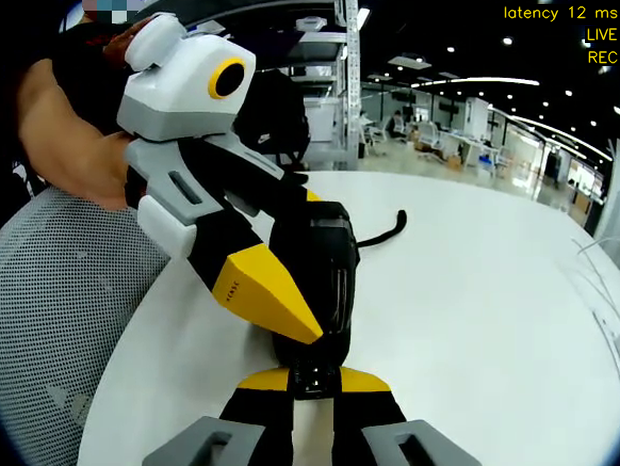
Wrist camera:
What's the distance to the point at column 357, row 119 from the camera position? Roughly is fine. approx. 82 cm
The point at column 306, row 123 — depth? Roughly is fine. approx. 99 cm
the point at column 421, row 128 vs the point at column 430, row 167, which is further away the point at column 421, row 128
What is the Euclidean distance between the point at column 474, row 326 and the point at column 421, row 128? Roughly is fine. approx. 483 cm
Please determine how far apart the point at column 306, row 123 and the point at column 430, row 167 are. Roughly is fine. approx. 311 cm
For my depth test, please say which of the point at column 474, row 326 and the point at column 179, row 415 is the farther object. the point at column 474, row 326
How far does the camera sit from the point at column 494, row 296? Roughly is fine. approx. 16 cm
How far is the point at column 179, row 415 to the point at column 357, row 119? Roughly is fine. approx. 97 cm
